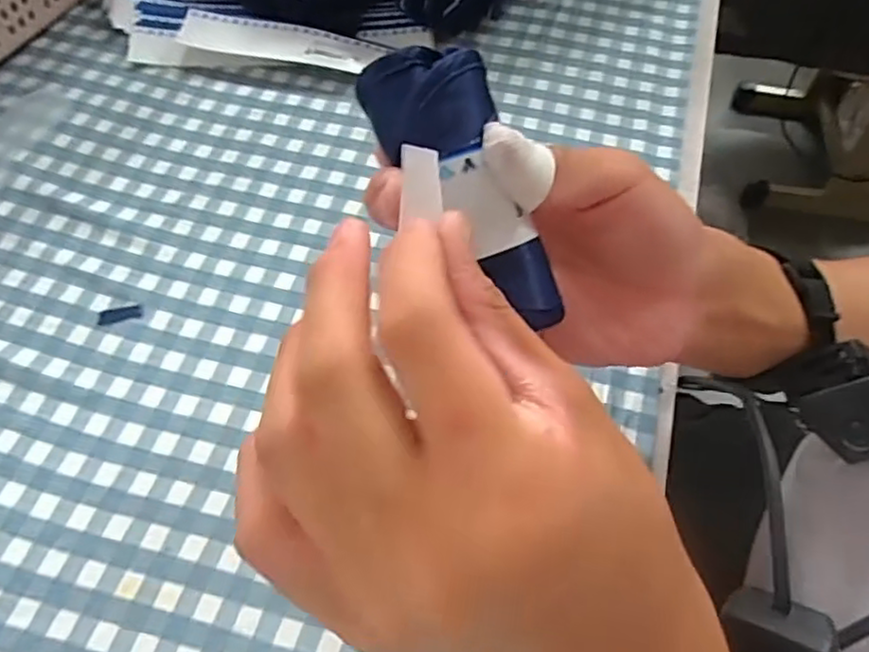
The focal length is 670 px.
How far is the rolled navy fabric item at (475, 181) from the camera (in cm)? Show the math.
Edge pixels: (379, 56), (564, 315)
True size ≈ 10.2 cm
Size in pixels = √((564 − 379)² + (315 − 56)²) = 318 px
Distance = focal length × true size ÷ size in pixels = 670 × 10.2 ÷ 318 = 21.5 cm
